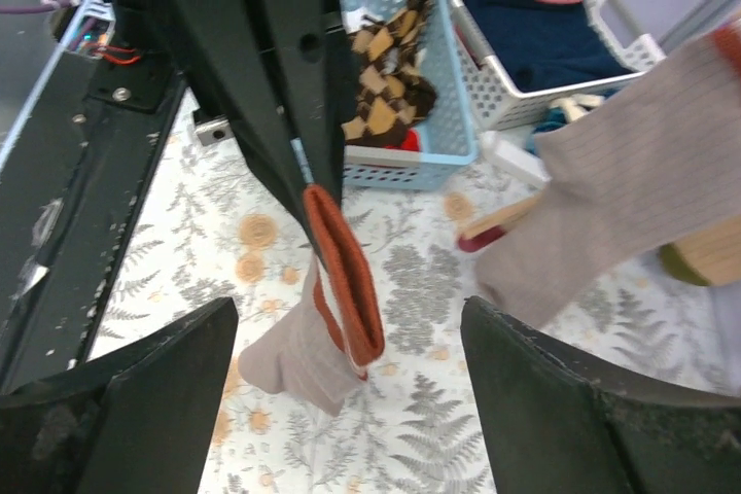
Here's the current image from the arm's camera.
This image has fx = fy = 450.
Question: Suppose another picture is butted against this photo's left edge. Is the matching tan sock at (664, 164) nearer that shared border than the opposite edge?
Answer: no

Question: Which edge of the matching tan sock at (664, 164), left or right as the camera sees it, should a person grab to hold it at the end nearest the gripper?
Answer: left

